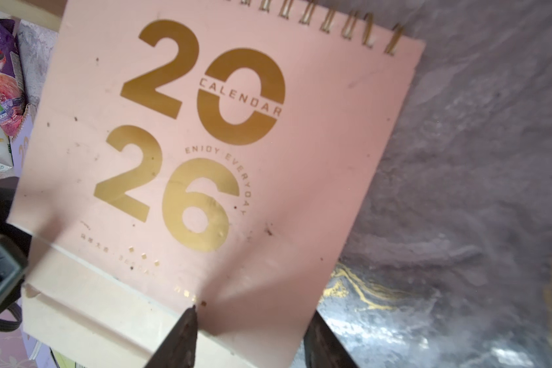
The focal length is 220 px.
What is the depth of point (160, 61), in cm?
9.2
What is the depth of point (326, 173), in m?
0.083
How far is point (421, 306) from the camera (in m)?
0.098
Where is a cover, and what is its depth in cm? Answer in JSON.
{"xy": [204, 136], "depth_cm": 9.0}
